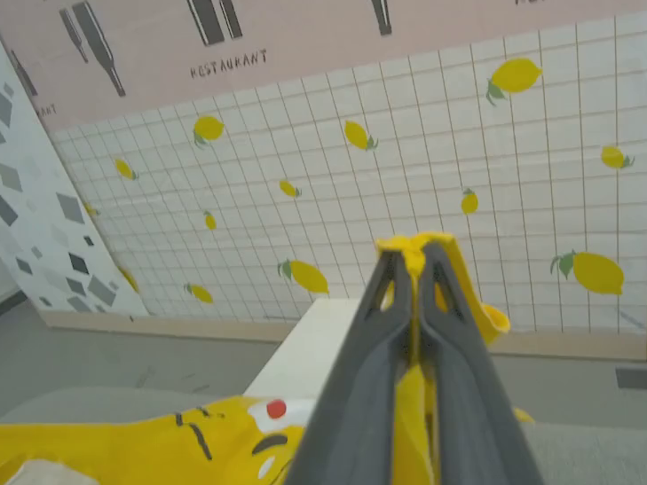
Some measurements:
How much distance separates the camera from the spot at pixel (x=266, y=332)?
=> Roughly 45.8 in.
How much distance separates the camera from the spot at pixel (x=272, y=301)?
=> About 43.0 in.
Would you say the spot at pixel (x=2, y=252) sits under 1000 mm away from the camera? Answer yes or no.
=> no
